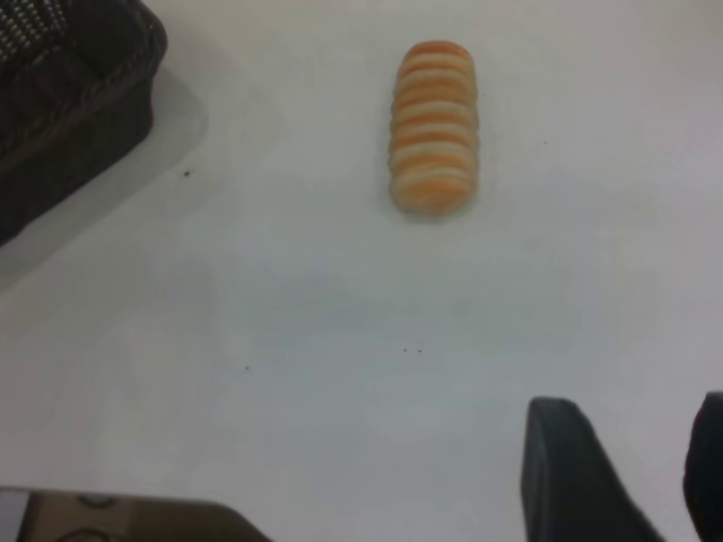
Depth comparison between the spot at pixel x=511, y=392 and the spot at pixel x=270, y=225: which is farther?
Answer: The more distant is the spot at pixel x=270, y=225.
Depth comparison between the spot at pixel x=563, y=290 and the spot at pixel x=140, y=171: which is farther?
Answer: The more distant is the spot at pixel x=140, y=171.
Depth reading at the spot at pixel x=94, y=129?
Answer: Somewhere near 492 mm.
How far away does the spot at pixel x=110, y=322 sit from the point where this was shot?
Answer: 494 mm from the camera.
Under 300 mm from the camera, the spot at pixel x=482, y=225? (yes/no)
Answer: no
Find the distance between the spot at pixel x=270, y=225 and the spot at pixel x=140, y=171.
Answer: My estimate is 122 mm.
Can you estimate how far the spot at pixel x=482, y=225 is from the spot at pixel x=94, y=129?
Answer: About 286 mm.
